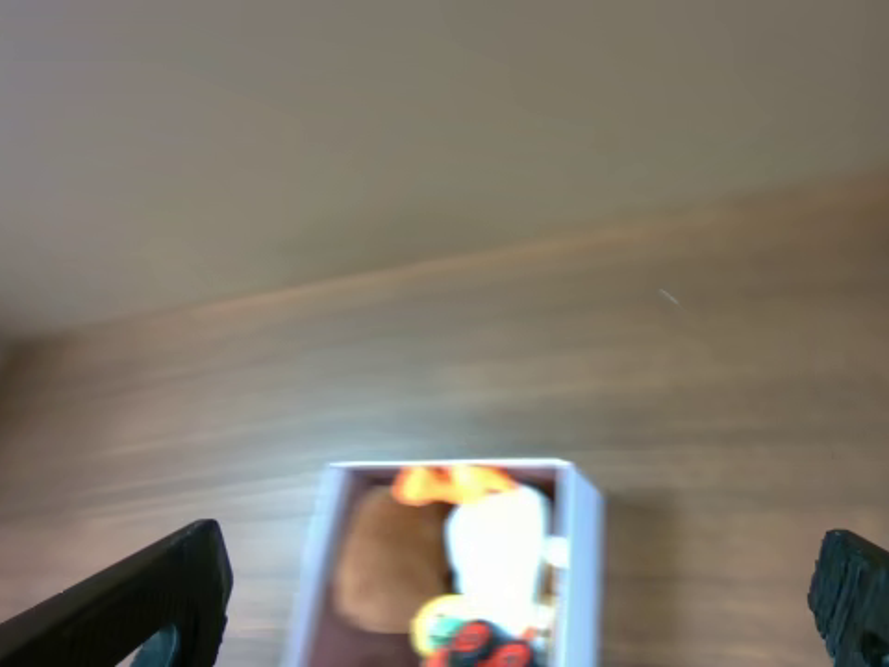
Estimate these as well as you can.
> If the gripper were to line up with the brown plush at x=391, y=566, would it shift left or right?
left
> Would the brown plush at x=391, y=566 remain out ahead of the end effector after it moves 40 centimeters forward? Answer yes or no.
no
